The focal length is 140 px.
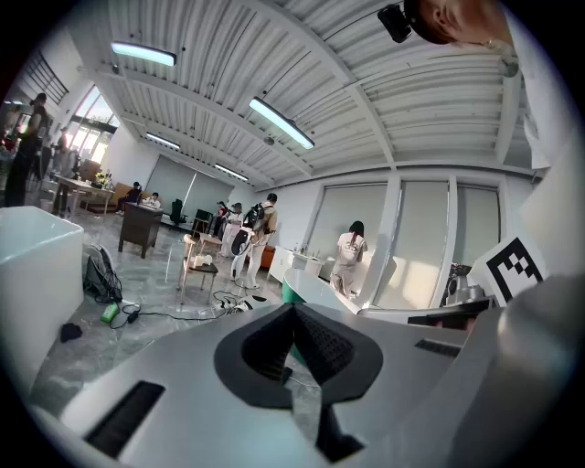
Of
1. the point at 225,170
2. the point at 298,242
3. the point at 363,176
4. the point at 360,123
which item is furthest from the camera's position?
the point at 225,170

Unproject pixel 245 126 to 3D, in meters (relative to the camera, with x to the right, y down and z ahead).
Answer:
(-0.893, -2.070, 2.158)

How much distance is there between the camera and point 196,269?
1.23 m

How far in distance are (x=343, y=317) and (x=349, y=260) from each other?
6.114 feet

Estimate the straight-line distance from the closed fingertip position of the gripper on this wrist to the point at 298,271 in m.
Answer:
1.48

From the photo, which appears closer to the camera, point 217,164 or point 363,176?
point 363,176

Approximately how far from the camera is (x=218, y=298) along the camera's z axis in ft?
5.08

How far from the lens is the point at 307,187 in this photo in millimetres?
3683

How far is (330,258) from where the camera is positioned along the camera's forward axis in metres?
2.78

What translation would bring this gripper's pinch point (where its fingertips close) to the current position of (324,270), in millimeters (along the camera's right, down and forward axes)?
(652, 677, 2695)

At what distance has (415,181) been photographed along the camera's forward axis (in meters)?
1.83

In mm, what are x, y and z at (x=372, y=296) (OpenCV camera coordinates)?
(1236, 950, 1864)

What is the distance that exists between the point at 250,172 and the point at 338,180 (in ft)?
9.54

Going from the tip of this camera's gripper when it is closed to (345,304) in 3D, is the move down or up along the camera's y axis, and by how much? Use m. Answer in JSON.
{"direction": "down", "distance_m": 0.720}

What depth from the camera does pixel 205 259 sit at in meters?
1.45

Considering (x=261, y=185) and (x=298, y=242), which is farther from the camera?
(x=261, y=185)

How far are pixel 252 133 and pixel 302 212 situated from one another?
7.042 ft

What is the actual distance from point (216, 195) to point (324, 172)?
3650 mm

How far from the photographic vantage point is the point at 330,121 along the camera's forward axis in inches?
70.94

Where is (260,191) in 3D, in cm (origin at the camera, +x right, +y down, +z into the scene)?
(-125.2, -174.6, 529.3)

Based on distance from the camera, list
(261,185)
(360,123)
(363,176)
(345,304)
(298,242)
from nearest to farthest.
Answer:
1. (345,304)
2. (360,123)
3. (363,176)
4. (298,242)
5. (261,185)

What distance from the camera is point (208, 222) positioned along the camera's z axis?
14.208 feet

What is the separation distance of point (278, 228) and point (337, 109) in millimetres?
3252

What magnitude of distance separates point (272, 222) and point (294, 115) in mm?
1839

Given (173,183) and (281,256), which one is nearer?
(281,256)

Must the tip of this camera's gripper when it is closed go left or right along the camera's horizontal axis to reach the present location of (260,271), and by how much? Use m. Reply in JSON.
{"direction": "left", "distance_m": 0.805}

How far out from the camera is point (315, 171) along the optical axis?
10.799 ft
